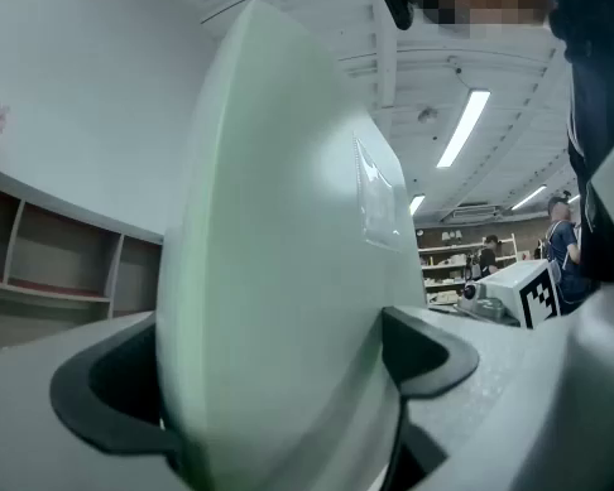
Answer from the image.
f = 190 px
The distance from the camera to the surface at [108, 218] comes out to 46.1cm.
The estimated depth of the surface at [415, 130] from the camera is 225.7cm.
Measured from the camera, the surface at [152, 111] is 58.9cm away.
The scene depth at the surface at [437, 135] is 230.9cm.
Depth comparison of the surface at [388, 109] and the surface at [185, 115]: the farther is the surface at [388, 109].
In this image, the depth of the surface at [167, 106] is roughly 67.0cm.
